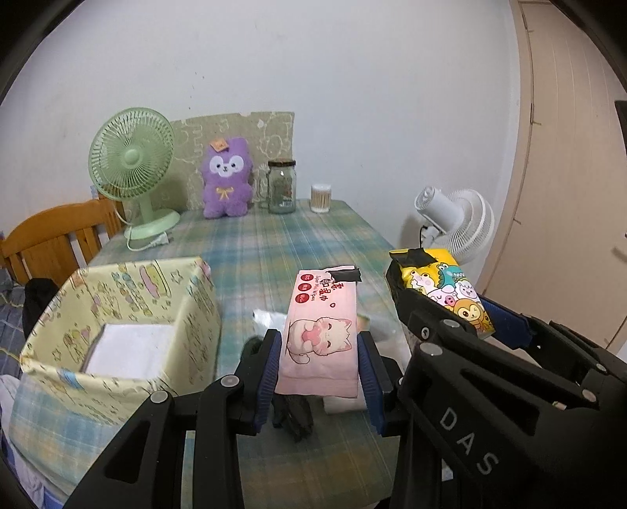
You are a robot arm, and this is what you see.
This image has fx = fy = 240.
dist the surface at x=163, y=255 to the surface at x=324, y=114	57.2 cm.
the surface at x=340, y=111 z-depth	60.0 cm.
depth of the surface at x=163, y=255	42.3 cm.
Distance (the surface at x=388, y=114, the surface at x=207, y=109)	55.0 cm.
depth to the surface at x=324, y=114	59.6 cm.
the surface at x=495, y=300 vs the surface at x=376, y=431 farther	The surface at x=495, y=300.
